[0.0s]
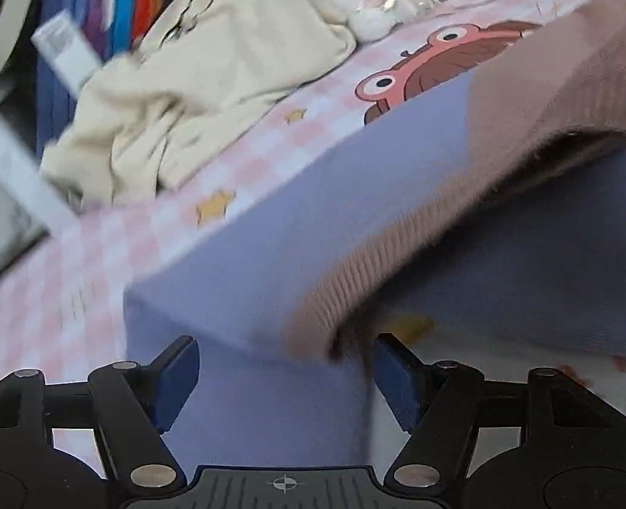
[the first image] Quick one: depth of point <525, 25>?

Roughly 0.324 m

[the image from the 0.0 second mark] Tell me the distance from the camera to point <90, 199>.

Roughly 0.407 m

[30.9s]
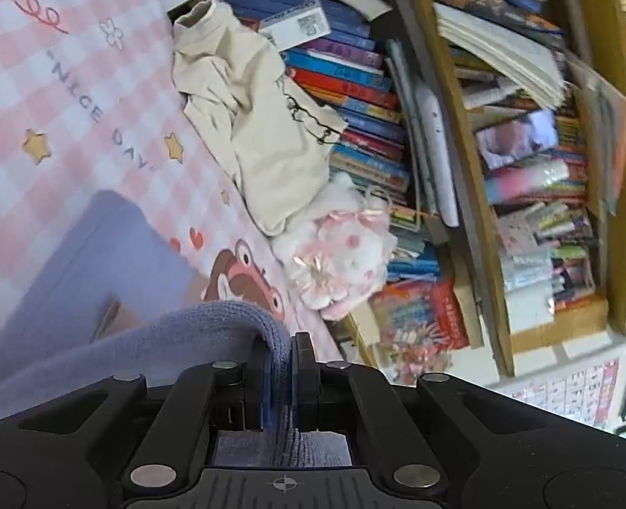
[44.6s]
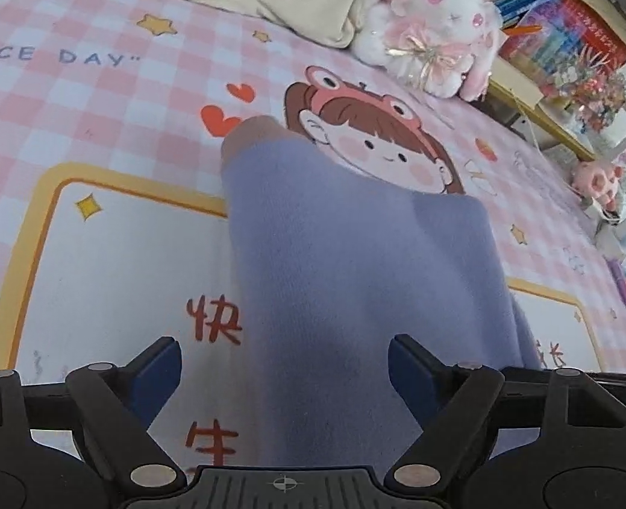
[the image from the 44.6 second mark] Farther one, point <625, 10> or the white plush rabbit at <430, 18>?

Point <625, 10>

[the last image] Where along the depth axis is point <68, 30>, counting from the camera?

Roughly 0.271 m

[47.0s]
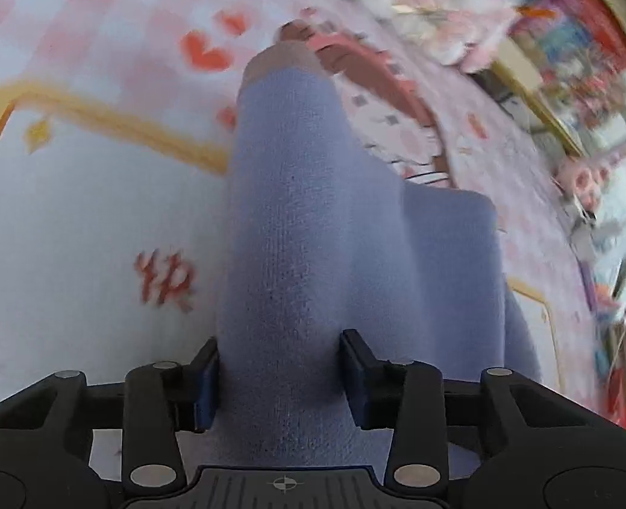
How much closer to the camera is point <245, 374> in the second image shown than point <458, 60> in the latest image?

0.392 m

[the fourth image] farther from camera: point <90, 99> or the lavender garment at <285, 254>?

Point <90, 99>

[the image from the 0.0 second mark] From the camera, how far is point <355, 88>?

Roughly 0.361 m

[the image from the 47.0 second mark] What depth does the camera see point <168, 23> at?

Roughly 0.241 m

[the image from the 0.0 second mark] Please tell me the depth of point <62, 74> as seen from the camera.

Roughly 0.372 m

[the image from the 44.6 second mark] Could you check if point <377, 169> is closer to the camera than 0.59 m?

Yes

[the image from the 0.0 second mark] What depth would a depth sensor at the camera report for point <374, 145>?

Roughly 0.230 m

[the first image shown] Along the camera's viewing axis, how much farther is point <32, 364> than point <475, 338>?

Roughly 0.123 m

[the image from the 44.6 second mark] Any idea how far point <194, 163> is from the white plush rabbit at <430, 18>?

Roughly 0.333 m

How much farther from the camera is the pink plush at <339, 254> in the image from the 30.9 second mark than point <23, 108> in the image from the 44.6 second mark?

0.431 m

